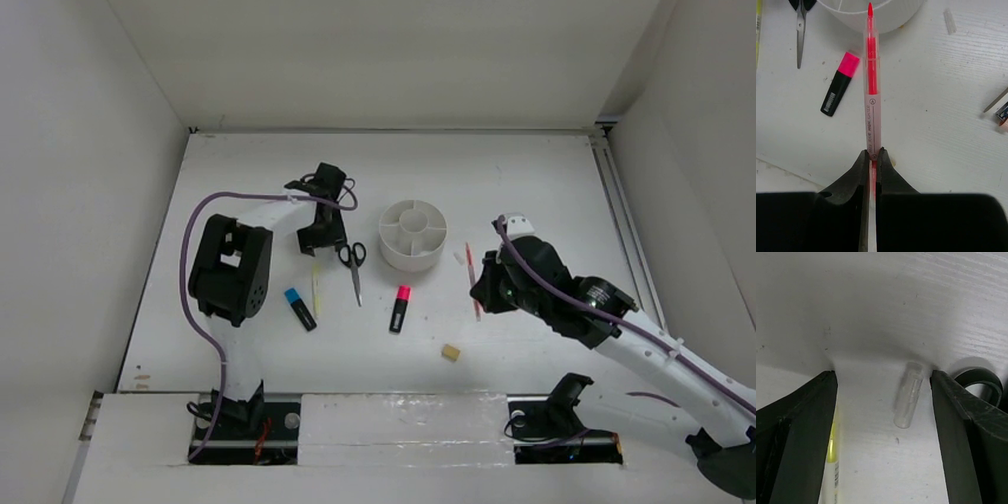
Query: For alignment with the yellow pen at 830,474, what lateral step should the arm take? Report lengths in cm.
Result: left: 3.5
